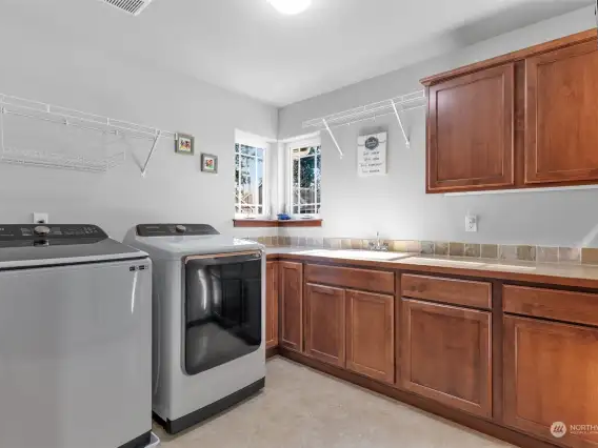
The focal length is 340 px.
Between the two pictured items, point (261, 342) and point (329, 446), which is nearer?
point (329, 446)

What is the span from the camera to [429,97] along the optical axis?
2327mm

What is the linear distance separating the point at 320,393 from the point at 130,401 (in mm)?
1225

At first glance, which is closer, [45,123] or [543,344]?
[543,344]

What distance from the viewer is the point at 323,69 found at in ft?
9.08

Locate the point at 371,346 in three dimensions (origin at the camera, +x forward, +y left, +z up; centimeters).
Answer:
(230, -49, -83)

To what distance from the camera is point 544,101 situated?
73.9 inches

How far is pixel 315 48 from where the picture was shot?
2408 millimetres

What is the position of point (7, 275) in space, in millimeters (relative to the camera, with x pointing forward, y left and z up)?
(1268, 1118, -197)

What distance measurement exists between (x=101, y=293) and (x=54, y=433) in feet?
1.90

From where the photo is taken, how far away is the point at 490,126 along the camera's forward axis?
206 centimetres

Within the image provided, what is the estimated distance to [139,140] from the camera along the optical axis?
2.50 meters

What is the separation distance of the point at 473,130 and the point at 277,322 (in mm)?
2053

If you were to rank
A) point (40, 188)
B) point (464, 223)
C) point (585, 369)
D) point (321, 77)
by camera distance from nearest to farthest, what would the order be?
point (585, 369), point (40, 188), point (464, 223), point (321, 77)

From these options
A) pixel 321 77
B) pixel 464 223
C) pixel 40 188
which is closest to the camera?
pixel 40 188

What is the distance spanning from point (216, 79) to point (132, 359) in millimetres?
2309

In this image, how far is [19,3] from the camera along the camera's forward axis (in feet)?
6.12

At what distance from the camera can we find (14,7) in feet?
6.22

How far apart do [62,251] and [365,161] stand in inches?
92.1

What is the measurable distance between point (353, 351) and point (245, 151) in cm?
224

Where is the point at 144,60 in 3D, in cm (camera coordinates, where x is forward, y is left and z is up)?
(251, 116, 123)

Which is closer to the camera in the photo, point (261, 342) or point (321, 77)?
point (261, 342)

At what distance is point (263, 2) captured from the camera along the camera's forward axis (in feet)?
6.21
